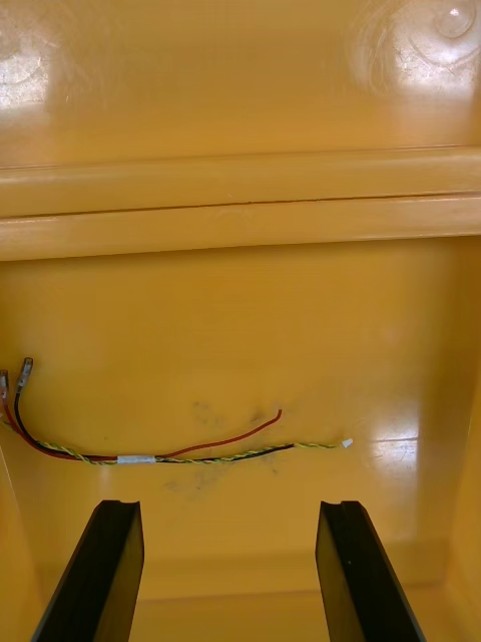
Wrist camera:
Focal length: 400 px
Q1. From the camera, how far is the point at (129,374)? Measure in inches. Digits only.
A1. 9.1

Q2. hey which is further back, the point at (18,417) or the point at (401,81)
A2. point at (18,417)

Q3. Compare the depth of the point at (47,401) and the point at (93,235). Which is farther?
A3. point at (47,401)

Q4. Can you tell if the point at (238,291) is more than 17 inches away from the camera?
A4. no

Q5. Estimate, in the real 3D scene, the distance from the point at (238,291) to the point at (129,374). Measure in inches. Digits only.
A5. 3.2

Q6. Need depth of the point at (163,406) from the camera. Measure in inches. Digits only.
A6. 9.4

